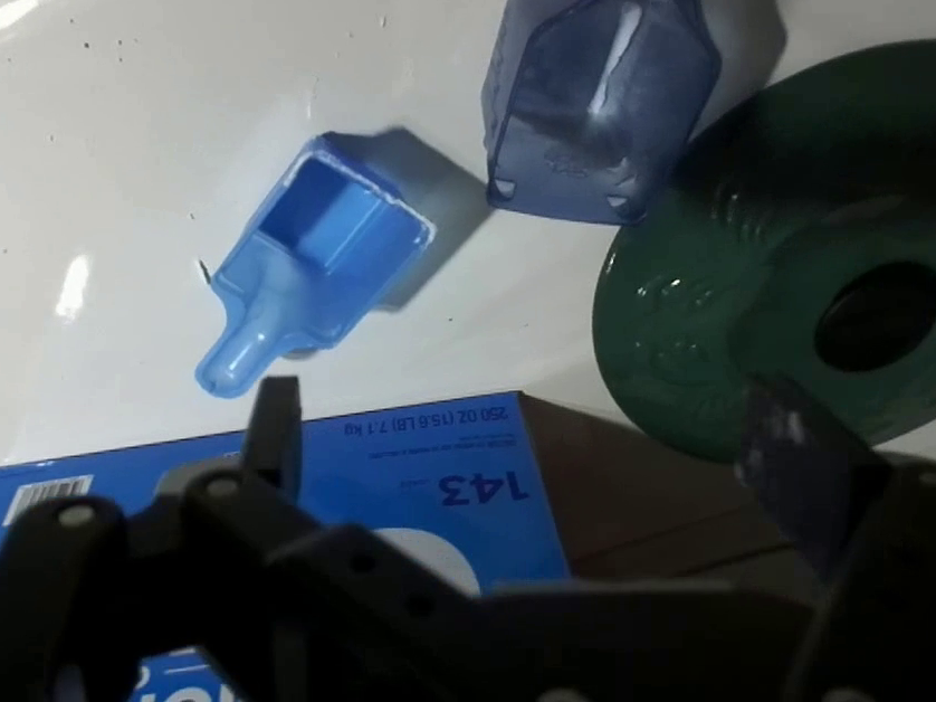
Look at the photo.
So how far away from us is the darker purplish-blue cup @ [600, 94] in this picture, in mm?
267 millimeters
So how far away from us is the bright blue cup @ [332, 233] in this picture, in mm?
369 millimeters
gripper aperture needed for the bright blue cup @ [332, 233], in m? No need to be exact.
0.06 meters
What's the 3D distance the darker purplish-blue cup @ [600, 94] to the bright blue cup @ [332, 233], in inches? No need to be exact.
6 inches
